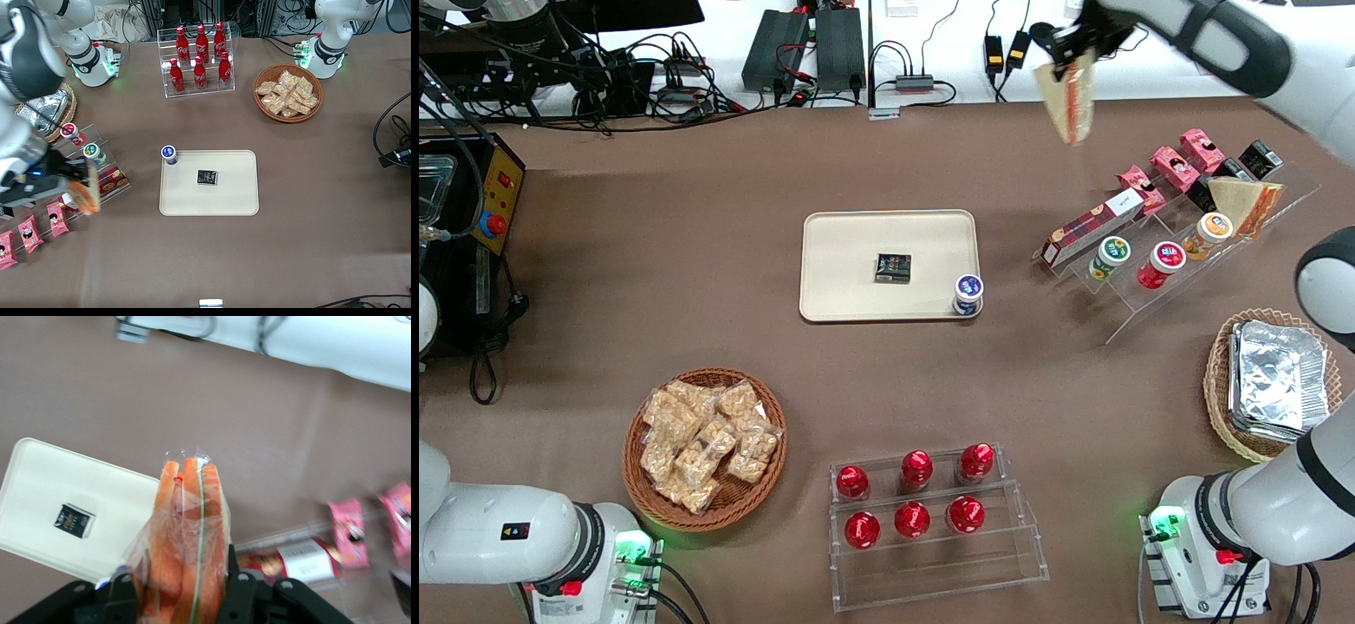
Measured at the fingertips, my distance to the sandwich at pixel (186, 541) is 38 millimetres.
